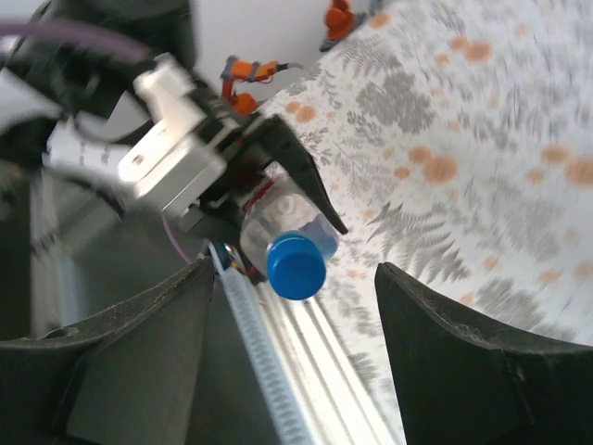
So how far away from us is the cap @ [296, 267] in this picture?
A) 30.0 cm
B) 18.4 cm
B
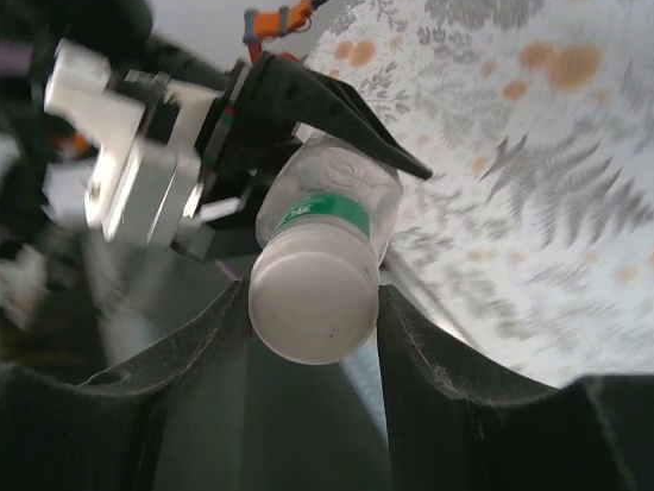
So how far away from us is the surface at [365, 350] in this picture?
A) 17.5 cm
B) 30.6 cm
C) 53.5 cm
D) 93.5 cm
C
